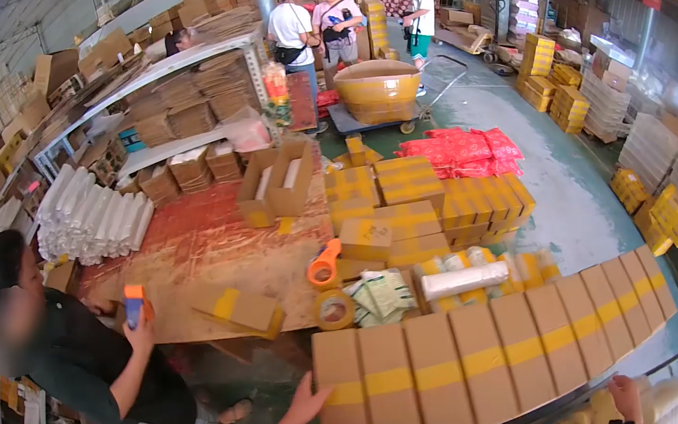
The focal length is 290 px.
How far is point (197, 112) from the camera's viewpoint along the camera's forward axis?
1.201 metres

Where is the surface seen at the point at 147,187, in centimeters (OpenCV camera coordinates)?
(-97.0, -13.2, 121.4)

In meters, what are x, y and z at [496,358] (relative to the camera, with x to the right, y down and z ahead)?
(0.337, 0.319, 0.497)

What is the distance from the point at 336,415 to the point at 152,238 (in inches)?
44.27

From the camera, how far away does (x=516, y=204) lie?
4.851ft

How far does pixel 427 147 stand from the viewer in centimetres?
165.2

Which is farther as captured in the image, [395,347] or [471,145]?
[471,145]

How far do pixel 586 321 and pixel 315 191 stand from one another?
105.9cm

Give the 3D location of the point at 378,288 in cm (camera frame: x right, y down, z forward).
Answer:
(12.5, 24.2, 88.9)

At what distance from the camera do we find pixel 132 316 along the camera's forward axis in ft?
1.957

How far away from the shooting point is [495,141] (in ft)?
5.384

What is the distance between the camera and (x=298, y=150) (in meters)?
1.150

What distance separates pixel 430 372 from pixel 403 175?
1047 millimetres

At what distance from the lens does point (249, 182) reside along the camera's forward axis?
3.578ft

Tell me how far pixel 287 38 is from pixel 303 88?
2.475ft

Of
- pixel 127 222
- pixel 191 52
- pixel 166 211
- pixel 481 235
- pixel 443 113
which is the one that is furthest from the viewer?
pixel 443 113

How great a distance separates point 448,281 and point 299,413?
1.860 feet

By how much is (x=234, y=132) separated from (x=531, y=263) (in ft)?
4.287

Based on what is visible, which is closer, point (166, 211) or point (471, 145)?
point (166, 211)

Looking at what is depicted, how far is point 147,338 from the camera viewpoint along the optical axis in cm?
59.3

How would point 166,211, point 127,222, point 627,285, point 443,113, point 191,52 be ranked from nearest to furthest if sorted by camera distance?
point 627,285
point 191,52
point 127,222
point 166,211
point 443,113

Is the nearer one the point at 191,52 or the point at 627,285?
the point at 627,285

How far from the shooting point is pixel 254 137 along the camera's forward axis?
112.9cm
